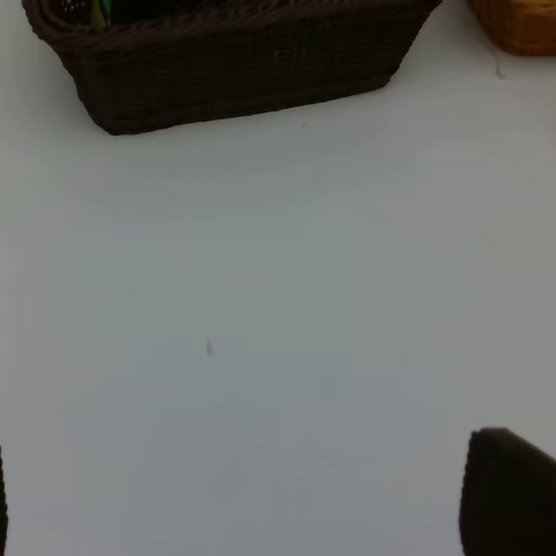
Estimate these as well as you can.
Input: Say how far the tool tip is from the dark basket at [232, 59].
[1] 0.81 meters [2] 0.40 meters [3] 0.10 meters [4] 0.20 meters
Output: [2] 0.40 meters
